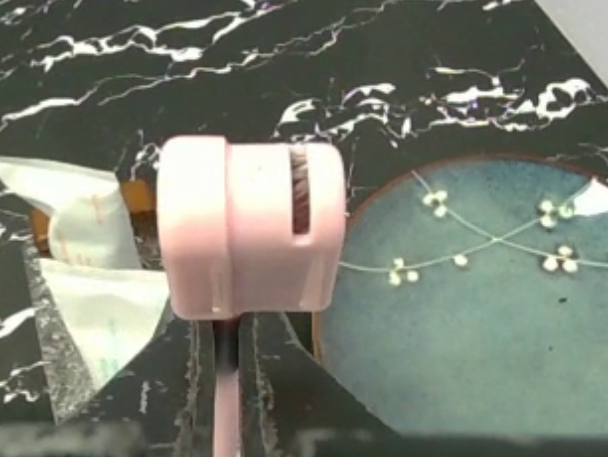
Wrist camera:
Is it the case that the spot at pixel (555,251) lies farther from the camera than the spot at pixel (233,48)?
Answer: no
what is distance of the spot at pixel (136,32) to the camera
Answer: approximately 53.3 centimeters
How far away does the spot at pixel (344,330) sit from the point where this was shot?
Answer: approximately 40.9 centimeters
Find which of the spot at pixel (505,424) and the spot at pixel (267,64) lies farther from the camera.
Answer: the spot at pixel (267,64)
The spot at pixel (372,257) is how far from the camera?
Answer: approximately 43.1 centimeters
